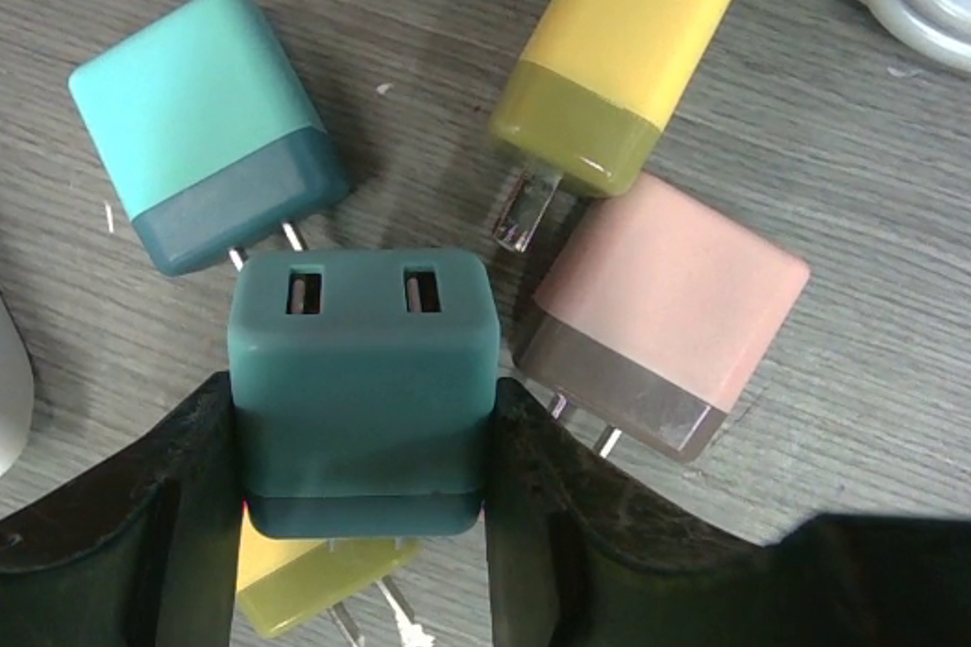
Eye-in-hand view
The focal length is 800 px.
Prompt: Work out how far the gripper fingertips are from the teal USB plug at 363,326. A rough figure will do. Spell it out.
Response: Thirty-five millimetres.

